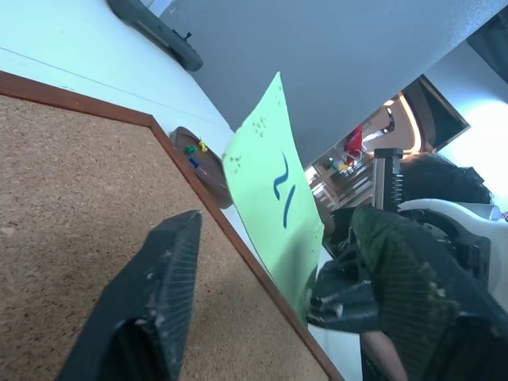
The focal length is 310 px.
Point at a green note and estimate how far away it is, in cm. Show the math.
Position in the image: (267, 182)
Edge pixels: (249, 115), (304, 308)
Size in the image = √((304 − 249)² + (308 − 115)²) = 201 px
True size ≈ 6.7 cm
Depth = focal length × true size ÷ size in the image = 310 × 6.7 ÷ 201 = 10.3 cm
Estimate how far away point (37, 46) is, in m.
0.230
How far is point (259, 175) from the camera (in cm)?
9.2
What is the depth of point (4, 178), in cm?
12.8
